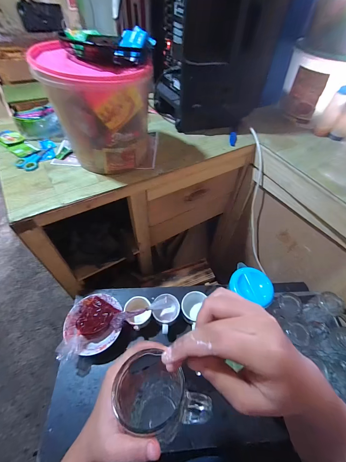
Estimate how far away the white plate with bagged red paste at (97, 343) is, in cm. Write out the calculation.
Endpoints: (63, 327), (120, 327)
Physical size: about 16.5 cm
Apparent size = 120 - 63 = 57 px
Focal length: about 210 px
Depth = focal length * physical size / apparent size = 210 * 16.5 / 57 = 60.8 cm
